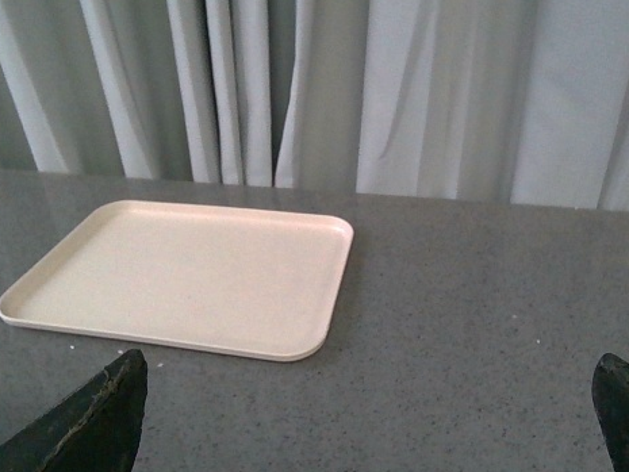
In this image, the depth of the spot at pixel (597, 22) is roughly 51 centimeters.
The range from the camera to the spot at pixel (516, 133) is 62 centimeters.
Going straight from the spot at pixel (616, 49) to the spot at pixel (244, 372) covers 47 centimeters.
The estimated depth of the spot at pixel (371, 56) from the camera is 59 centimeters.
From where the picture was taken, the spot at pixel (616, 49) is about 52 centimeters away.
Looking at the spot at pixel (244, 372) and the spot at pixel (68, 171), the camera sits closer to the spot at pixel (244, 372).
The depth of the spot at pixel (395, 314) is 48 centimeters.
